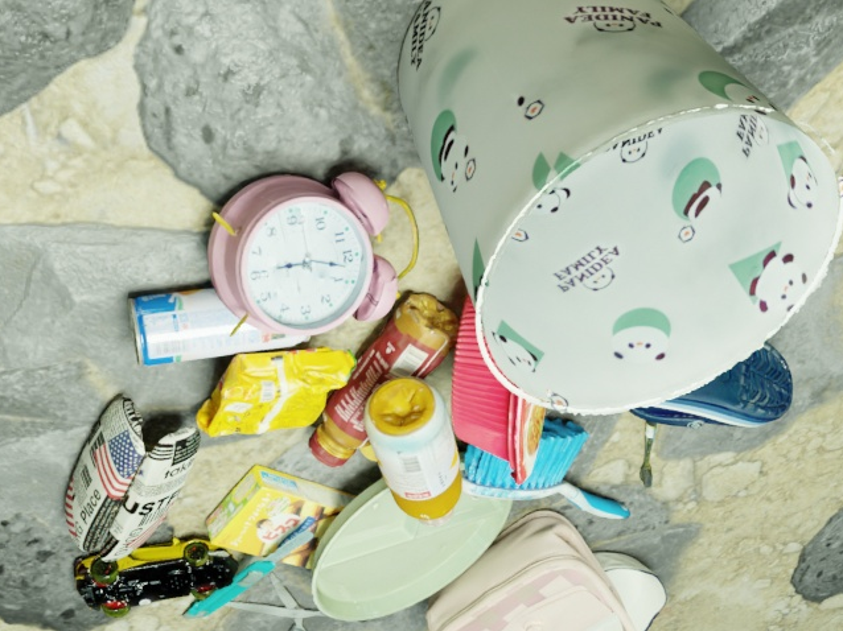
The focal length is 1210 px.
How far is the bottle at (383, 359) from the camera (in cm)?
104.0
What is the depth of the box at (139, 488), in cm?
103.6
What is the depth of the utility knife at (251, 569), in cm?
119.0
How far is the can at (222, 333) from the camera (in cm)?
93.9
